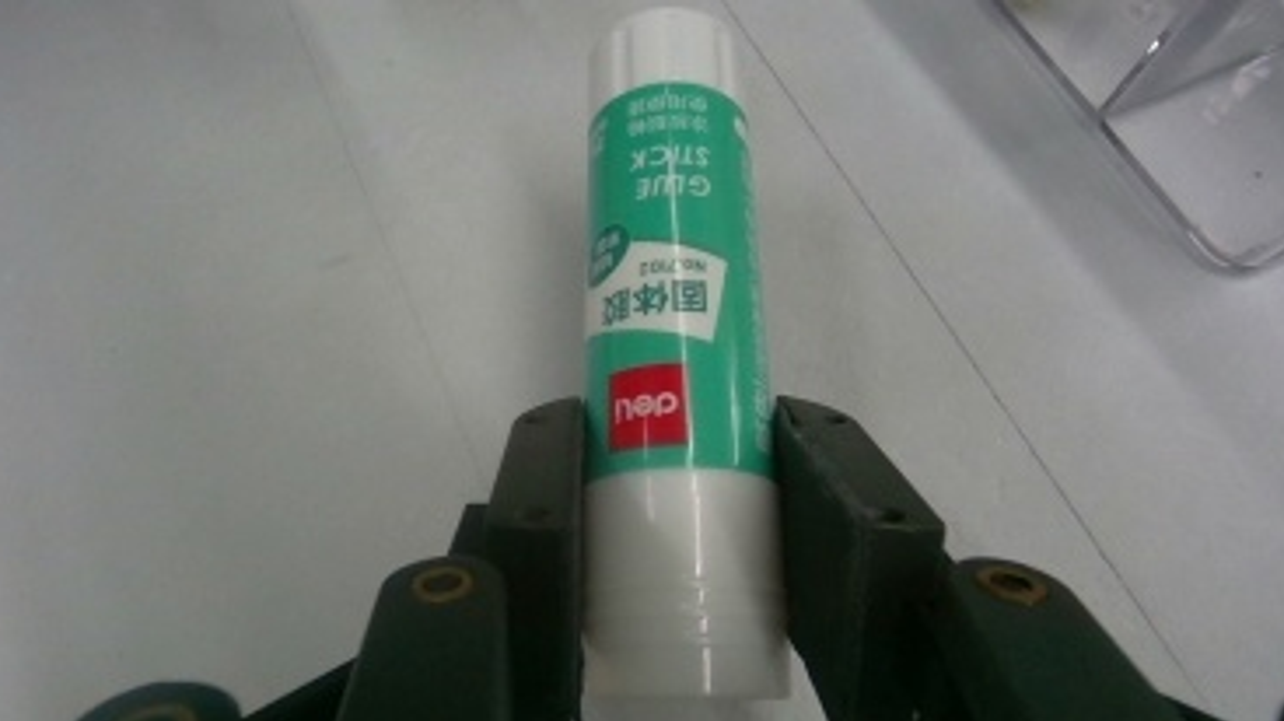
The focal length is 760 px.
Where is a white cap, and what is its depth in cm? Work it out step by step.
Pixel: (666, 43)
Opposite edges: (593, 64), (733, 50)
Apparent size = sqrt((733 - 593)**2 + (64 - 50)**2) = 141 px
Real size ~ 1.8 cm
Depth = focal length * real size / apparent size = 760 * 1.8 / 141 = 9.7 cm
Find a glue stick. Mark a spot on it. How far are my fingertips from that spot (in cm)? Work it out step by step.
Where the fingertips would meet: at (671, 463), depth ~ 11.2 cm
Glue stick: at (687, 638), depth ~ 7.3 cm
Forward = object depth - fingertip depth = 7.3 - 11.2 = -3.9 cm
Right of the fingertips ~ -0.2 cm
Down from the fingertips ~ 1.4 cm
Total distance = sqrt(forward**2 + right**2 + down**2) = sqrt((-3.9)**2 + (-0.2)**2 + 1.4**2) = 4.1 cm
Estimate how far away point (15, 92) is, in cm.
16.6
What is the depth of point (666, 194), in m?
0.087
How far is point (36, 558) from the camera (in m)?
0.132
